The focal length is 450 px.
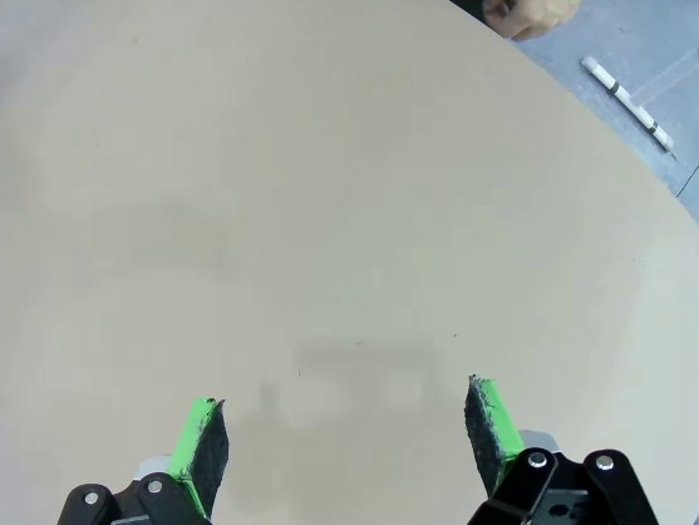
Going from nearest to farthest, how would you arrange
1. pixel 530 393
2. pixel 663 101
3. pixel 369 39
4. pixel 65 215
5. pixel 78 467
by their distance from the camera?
pixel 78 467
pixel 65 215
pixel 530 393
pixel 369 39
pixel 663 101

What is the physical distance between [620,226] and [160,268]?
32.8cm

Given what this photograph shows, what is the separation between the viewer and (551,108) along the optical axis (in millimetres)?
315

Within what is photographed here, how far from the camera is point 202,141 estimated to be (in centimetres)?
26.7

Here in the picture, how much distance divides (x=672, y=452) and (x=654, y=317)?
11.9 centimetres

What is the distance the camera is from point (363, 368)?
0.26 m

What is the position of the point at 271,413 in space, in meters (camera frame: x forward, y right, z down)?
(0.246, -0.045, 0.086)

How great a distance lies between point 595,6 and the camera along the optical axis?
1.25 meters

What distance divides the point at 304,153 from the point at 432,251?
10.0 centimetres

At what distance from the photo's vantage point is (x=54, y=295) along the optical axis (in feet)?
0.78

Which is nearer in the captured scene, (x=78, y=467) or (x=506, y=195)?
(x=78, y=467)

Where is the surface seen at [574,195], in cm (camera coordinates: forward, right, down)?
(30.4, 16.6, -5.1)

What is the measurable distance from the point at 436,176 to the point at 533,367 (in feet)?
0.46

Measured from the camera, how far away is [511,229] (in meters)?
0.29

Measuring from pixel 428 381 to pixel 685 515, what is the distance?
11.70 inches

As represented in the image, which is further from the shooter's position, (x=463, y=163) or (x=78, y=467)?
(x=463, y=163)

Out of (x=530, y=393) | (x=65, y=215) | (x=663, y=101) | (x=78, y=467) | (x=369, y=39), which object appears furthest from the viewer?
(x=663, y=101)

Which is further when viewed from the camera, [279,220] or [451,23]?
[451,23]

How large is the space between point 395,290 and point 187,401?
139 millimetres

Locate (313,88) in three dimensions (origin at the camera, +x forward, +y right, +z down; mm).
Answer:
(285, -24, -115)

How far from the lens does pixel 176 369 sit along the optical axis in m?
0.24

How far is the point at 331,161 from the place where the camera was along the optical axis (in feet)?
0.91

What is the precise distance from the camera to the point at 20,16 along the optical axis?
26.1 cm
